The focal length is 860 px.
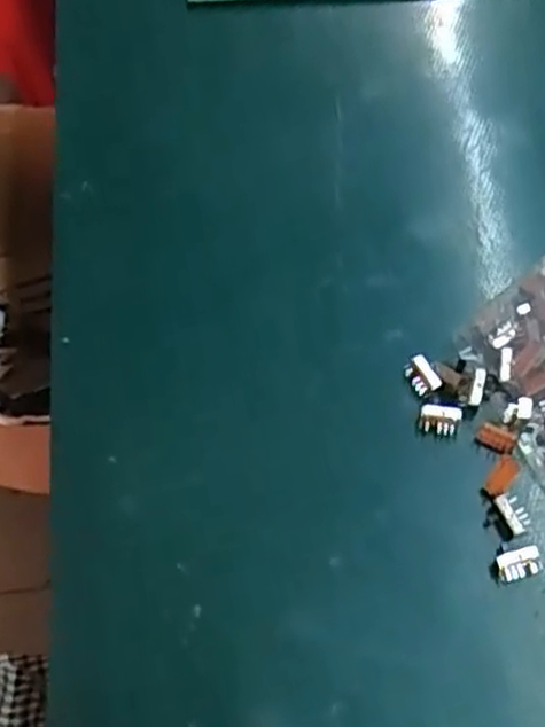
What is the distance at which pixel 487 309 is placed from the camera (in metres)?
0.292

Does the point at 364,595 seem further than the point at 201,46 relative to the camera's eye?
No

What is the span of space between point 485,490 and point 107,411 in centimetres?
12.8

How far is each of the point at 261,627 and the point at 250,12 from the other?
0.820ft

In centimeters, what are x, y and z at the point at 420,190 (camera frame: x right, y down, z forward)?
(5.5, -6.3, 32.3)

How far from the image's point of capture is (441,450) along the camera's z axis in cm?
28.0

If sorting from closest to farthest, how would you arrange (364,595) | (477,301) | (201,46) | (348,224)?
1. (364,595)
2. (477,301)
3. (348,224)
4. (201,46)

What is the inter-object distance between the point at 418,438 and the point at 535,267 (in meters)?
0.073

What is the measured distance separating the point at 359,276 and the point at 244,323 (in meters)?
0.045

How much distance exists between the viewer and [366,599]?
262 mm

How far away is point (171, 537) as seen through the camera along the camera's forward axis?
0.905ft

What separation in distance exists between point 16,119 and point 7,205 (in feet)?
0.413

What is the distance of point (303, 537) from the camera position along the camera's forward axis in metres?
0.273

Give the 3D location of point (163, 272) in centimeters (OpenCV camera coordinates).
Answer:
(-3.9, -3.2, 31.7)

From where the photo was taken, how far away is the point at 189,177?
1.086 feet

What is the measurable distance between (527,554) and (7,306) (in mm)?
939

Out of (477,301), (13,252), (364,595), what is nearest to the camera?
(364,595)

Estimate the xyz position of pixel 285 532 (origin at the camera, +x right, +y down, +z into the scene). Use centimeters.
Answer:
(0.4, 5.4, 27.4)

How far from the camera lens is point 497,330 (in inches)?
11.39

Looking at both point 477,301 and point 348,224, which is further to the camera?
point 348,224

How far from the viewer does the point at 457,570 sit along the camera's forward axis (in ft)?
0.866

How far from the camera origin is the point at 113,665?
0.257 meters
